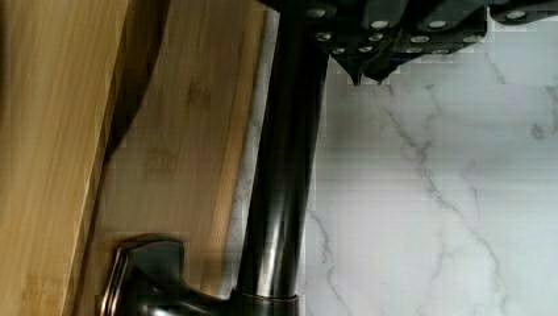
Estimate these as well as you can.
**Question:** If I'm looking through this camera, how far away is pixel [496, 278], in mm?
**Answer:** 188 millimetres

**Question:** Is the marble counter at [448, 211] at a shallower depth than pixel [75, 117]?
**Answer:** nope

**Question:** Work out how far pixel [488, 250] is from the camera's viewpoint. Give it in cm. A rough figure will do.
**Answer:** 19 centimetres

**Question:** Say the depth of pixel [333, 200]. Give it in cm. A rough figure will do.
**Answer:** 21 centimetres

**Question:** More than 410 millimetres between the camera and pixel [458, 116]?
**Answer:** nope

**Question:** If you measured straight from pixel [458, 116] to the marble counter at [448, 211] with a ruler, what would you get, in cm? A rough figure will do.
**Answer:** 5 centimetres

